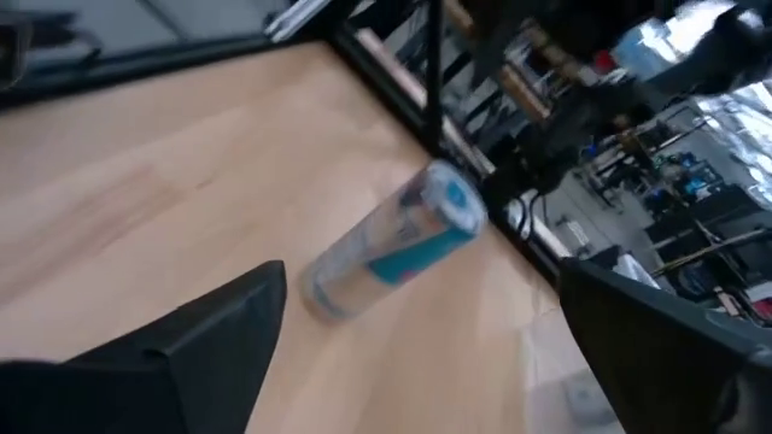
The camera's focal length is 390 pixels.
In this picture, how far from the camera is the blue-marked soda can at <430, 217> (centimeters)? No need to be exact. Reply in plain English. Looking through the camera, the blue-marked soda can at <430, 217> is about 22 cm away.
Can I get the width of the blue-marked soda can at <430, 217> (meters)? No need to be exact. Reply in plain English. The real-world width of the blue-marked soda can at <430, 217> is close to 0.05 m.
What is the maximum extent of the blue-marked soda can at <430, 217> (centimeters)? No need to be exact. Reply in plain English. The longest visible dimension of the blue-marked soda can at <430, 217> is 14 cm.
